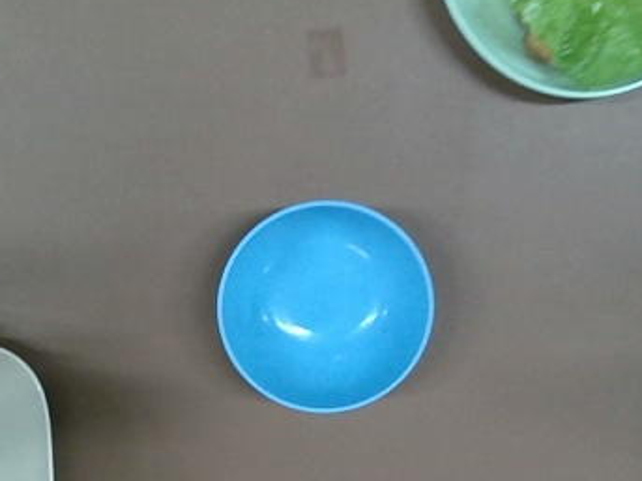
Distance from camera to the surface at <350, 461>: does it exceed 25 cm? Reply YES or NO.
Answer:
YES
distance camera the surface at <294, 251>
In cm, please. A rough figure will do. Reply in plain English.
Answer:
Looking through the camera, the surface at <294, 251> is about 48 cm away.
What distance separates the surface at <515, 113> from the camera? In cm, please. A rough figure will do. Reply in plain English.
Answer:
The distance from the camera to the surface at <515, 113> is 50 cm.
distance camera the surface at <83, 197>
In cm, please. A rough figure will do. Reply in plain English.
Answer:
From the viewpoint of this photo, the surface at <83, 197> is 49 cm away.
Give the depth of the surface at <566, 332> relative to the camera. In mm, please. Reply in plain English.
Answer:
Seen from the camera, the surface at <566, 332> lies at a depth of 517 mm.
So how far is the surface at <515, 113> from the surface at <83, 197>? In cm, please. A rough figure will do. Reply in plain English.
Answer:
The actual distance between the surface at <515, 113> and the surface at <83, 197> is close to 29 cm.
